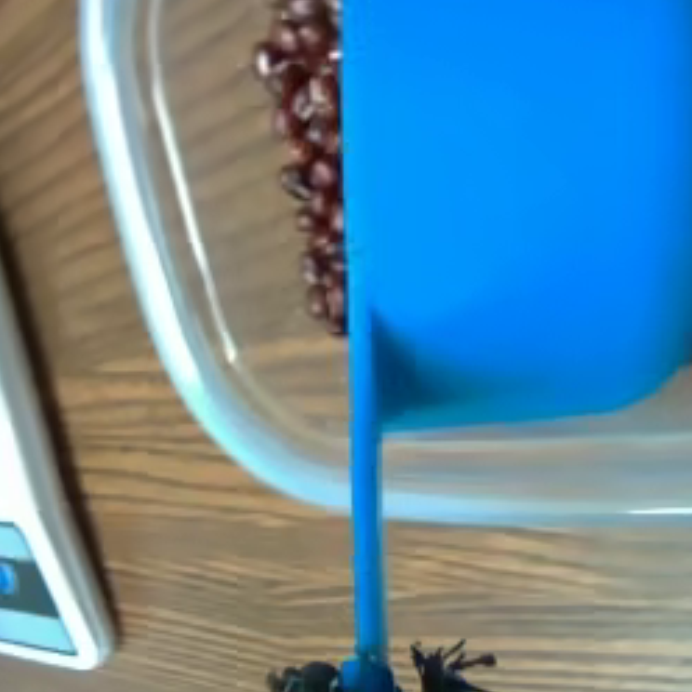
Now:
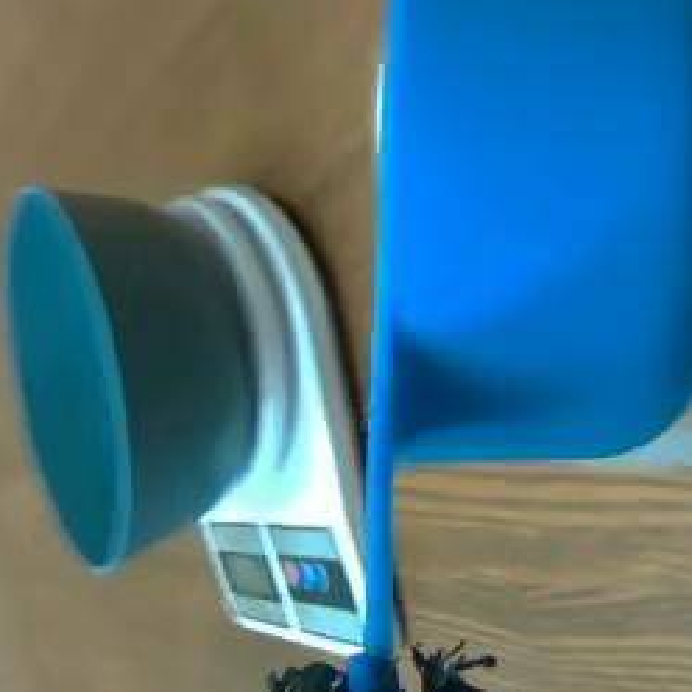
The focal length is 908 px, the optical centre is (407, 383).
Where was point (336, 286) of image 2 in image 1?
[2, 220]
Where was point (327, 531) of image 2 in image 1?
[13, 526]
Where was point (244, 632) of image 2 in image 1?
out of view
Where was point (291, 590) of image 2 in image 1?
out of view
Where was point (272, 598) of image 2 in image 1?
out of view
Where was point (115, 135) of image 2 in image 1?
out of view
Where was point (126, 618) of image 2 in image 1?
out of view
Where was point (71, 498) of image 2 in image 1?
out of view
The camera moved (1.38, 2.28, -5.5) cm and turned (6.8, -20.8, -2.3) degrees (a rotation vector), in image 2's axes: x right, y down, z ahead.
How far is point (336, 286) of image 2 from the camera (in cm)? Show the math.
Same point in image 1: (2, 220)
Lens distortion: small
With the camera's turn undone = (2, 220) rotated by (-6.8, 20.8, 2.3) degrees = (363, 331)
Parallax in y = 331 - 286 = 45 px
Pixels from centre = 331 - 383 = -52 px
Depth = (focal length * move down - pixels from centre * move ahead) / parallax = (908 * 2.28 - (-52) * (-5.5)) / 45 = (2070.24 - 286) / 45 = 1784.24 / 45 = 39.6 cm
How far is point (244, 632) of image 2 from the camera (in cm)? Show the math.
Same point in image 1: out of view, so can't triangulate
Depth by eye ~ 53.3 cm
